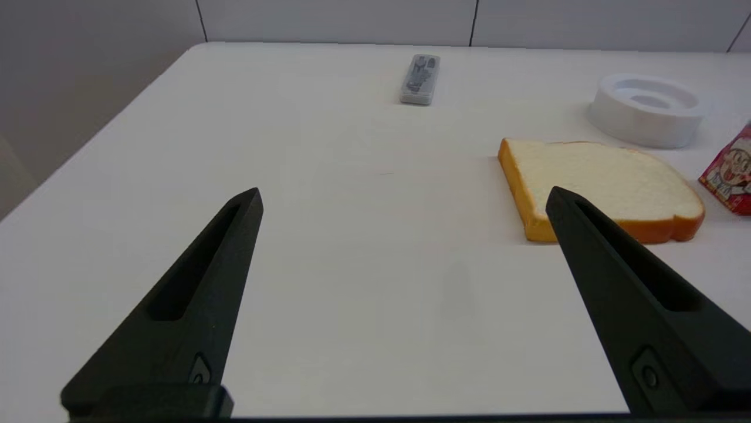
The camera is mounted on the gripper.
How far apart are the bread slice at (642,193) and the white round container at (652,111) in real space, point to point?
Estimated: 12.4 centimeters.
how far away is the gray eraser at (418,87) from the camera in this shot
Approximately 42.9 centimeters.
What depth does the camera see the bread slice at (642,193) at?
27.5 centimeters.
